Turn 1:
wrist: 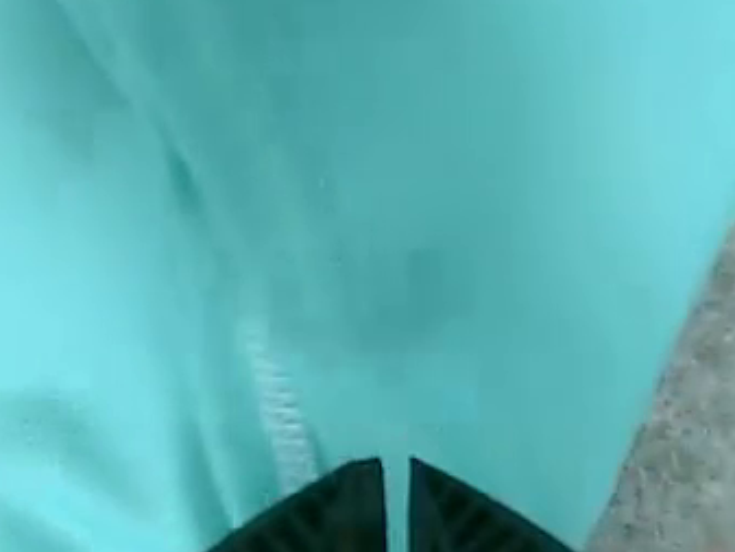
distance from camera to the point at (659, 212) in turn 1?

15.4 cm

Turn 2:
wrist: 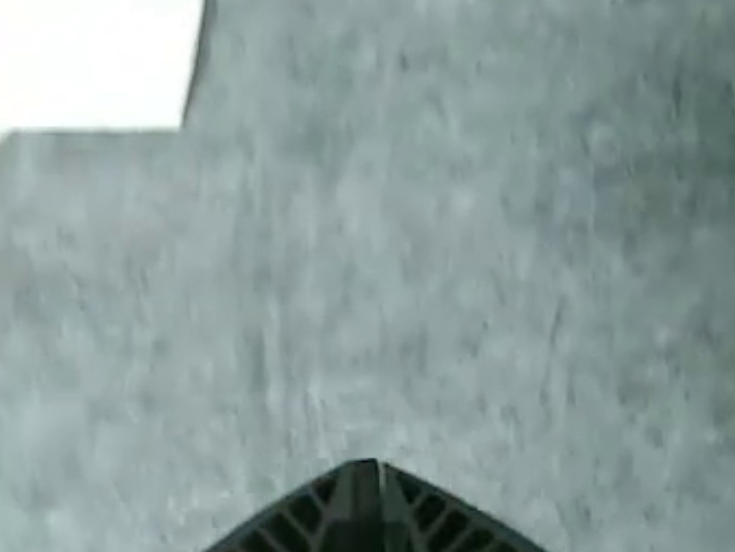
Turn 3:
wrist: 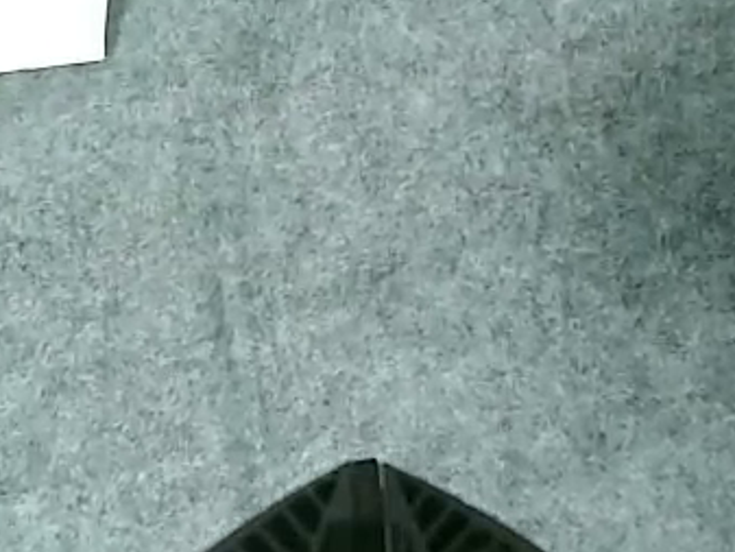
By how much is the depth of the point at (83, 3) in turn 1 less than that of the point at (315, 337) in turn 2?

11.1 cm

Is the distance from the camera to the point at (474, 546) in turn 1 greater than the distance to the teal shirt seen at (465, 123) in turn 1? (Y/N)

N

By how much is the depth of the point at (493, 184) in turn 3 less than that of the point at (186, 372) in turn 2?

4.3 cm

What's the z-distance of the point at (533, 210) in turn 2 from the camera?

26.6 cm

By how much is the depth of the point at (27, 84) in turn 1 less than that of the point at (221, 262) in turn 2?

11.1 cm

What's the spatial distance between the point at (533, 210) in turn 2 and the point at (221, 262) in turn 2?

8.8 cm

